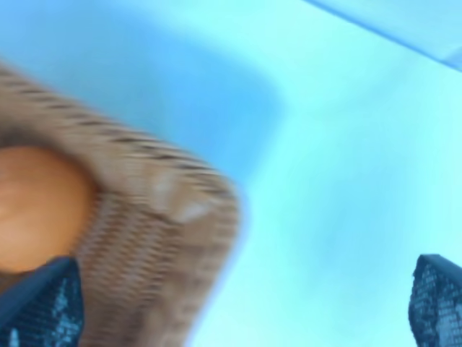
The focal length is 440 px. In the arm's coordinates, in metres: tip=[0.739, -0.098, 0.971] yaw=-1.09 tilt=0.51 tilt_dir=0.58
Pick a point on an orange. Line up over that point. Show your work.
Orange: at (36, 206)
Where the gripper would land: (241, 243)
Gap right in the image ≈ -0.122 m
Gap up in the image ≈ 0.025 m
Image right, in the arm's axes = (cos(yaw), sin(yaw)) = (cos(-1.09), sin(-1.09)) = (0.462, -0.887)
Image up, in the arm's axes = (-sin(yaw), cos(yaw)) = (0.887, 0.462)
Move = gap right · image right + gap up · image up = -0.122 · (0.462, -0.887) + 0.025 · (0.887, 0.462) = (-0.034, 0.120) m
New position = tip + move = (0.739, -0.098) + (-0.034, 0.120) = (0.705, 0.022) m
Distance to move = √((-0.034)² + 0.120²) = 0.125 m
Lined up already (within 0.02 m)? 0.125 ≥ 0.02, so no
